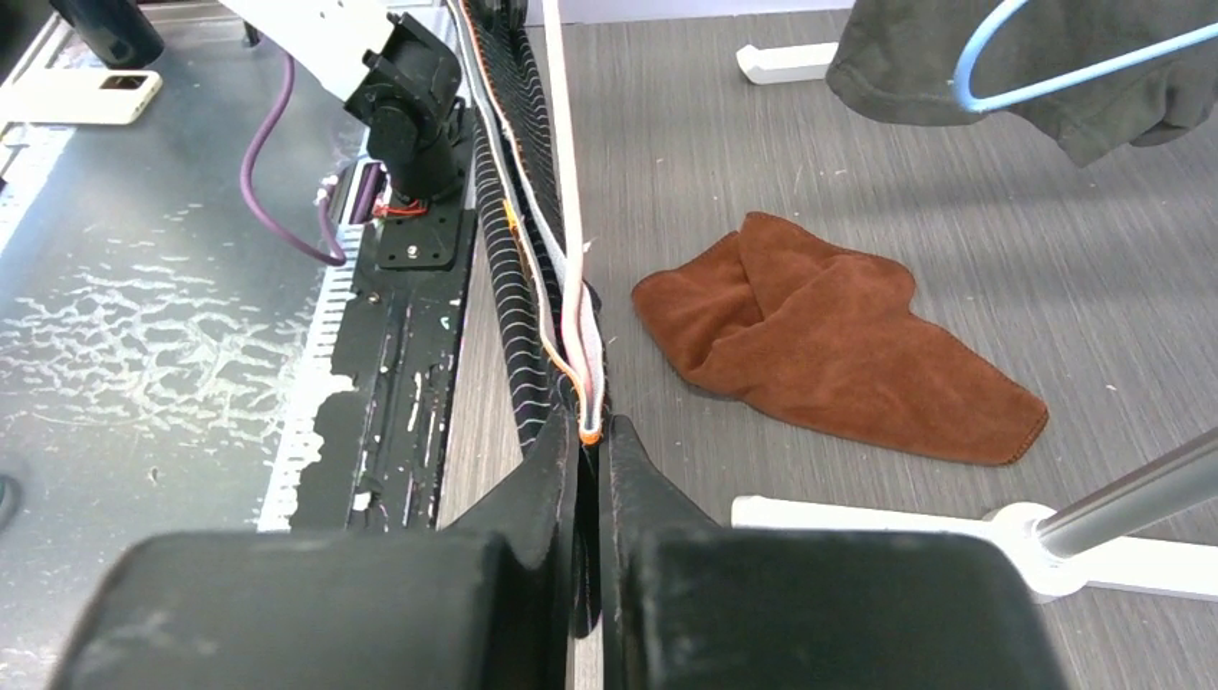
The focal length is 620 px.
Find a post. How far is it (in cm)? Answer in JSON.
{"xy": [1161, 489], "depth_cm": 28.0}
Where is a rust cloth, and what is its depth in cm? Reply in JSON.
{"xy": [780, 322], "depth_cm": 43.0}
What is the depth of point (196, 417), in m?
0.491
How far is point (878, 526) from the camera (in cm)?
39.6
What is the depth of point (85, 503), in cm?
46.3
